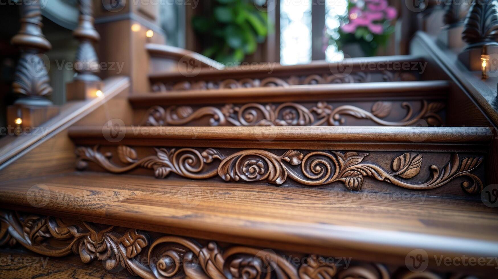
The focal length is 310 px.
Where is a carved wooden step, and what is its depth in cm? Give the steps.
Location: (295, 154)
Endpoints: (77, 148), (484, 163)
Size in the image = √((484 − 77)² + (163 − 148)²) = 407 px
Physical size ≈ 112.0 cm
Depth = focal length × physical size ÷ size in the image = 310 × 112.0 ÷ 407 = 85.3 cm
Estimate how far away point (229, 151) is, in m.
0.939
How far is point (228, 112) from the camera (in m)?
1.223
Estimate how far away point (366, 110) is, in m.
1.127
